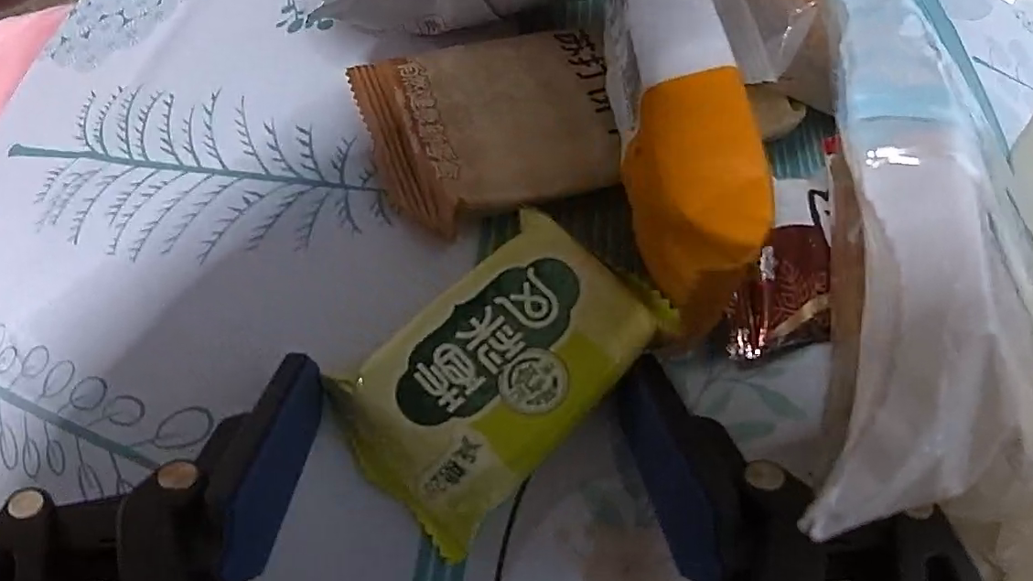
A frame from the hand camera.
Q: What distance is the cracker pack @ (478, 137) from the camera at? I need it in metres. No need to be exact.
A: 0.14 metres.
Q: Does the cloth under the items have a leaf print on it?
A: Yes, it does
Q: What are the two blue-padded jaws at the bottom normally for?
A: They close around objects to grip and lift them.
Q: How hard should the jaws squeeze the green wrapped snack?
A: Gently, so the contents don't get crushed
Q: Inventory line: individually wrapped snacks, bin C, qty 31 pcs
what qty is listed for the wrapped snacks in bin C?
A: 31 pcs
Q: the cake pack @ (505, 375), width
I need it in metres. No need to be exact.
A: 0.04 metres.
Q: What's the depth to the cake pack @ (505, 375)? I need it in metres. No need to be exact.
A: 0.11 metres.
